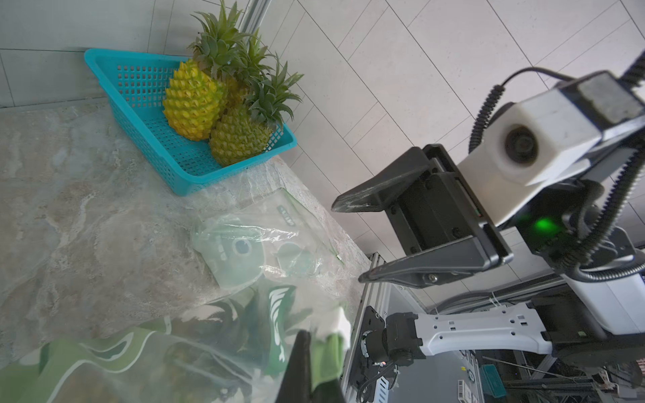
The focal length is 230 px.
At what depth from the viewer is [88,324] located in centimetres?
27.9

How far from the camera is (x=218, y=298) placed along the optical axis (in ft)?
1.262

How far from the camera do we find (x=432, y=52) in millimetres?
499

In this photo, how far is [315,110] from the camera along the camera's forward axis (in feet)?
2.116

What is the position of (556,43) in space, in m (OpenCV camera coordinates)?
(0.466, -0.301, 0.432)

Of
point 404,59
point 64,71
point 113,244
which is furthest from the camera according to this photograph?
point 404,59

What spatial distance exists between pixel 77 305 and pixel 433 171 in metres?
0.432

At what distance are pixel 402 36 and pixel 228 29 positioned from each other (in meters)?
0.373

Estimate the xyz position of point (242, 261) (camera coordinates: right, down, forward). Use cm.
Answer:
(-14.4, 9.4, 45.3)

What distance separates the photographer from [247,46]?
433mm

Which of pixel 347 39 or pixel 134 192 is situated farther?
pixel 347 39

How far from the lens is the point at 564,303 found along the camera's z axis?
35.5cm

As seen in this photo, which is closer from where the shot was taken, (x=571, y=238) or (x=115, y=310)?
(x=571, y=238)

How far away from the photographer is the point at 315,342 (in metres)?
0.084

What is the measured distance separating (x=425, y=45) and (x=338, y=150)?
304 millimetres

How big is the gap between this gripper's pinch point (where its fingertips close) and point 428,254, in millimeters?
109

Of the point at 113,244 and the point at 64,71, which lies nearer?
the point at 113,244

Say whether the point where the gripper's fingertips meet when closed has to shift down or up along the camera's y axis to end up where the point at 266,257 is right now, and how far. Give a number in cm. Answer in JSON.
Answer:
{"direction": "down", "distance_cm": 4.5}

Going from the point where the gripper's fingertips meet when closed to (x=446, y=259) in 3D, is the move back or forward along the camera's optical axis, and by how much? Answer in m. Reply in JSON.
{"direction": "forward", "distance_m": 0.063}

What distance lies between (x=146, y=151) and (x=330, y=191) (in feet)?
1.632

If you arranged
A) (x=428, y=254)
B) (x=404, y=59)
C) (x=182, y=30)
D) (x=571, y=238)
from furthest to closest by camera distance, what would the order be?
(x=404, y=59)
(x=182, y=30)
(x=571, y=238)
(x=428, y=254)

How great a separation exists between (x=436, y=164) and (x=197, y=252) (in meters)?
0.394

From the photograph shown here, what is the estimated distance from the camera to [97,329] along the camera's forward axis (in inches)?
11.10

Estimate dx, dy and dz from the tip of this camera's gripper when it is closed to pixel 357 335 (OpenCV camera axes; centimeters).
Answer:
(10.5, 22.7, 44.1)

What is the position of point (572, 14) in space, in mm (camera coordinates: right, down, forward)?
(469, -335, 409)

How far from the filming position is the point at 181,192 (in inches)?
16.27

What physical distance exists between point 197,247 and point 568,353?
60.0cm
